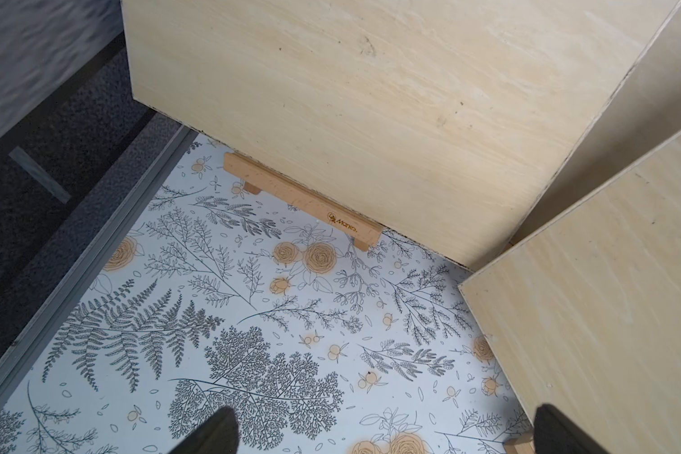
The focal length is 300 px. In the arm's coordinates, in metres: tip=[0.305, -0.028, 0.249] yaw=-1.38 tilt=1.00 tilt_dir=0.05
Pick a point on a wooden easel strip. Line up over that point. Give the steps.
Wooden easel strip: at (241, 166)
Going straight down, the gripper lands at: (331, 426)
Error right in the image ≈ -0.120 m
Error up in the image ≈ 0.236 m
Image right, in the arm's axes = (cos(yaw), sin(yaw)) = (cos(-1.38), sin(-1.38)) = (0.190, -0.982)
Image up, in the arm's axes = (-sin(yaw), cos(yaw)) = (0.982, 0.190)
Move = error right × image right + error up × image up = -0.120 × (0.190, -0.982) + 0.236 × (0.982, 0.190) = (0.209, 0.163) m
New position = tip + move = (0.305, -0.028) + (0.209, 0.163) = (0.514, 0.135) m
Length of the move = √(0.209² + 0.163²) = 0.265 m
Lined up before moving (within 0.02 m)? 0.265 ≥ 0.02, so no
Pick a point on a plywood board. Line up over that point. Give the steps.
Plywood board: at (421, 96)
Going straight down, the gripper lands at: (331, 426)
Error right in the image ≈ 0.050 m
Error up in the image ≈ 0.236 m
Image right, in the arm's axes = (cos(yaw), sin(yaw)) = (cos(-1.38), sin(-1.38)) = (0.190, -0.982)
Image up, in the arm's axes = (-sin(yaw), cos(yaw)) = (0.982, 0.190)
Move = error right × image right + error up × image up = 0.050 × (0.190, -0.982) + 0.236 × (0.982, 0.190) = (0.241, -0.004) m
New position = tip + move = (0.305, -0.028) + (0.241, -0.004) = (0.546, -0.032) m
Length of the move = √(0.241² + (-0.004)²) = 0.241 m
Lined up before moving (within 0.02 m)? 0.241 ≥ 0.02, so no
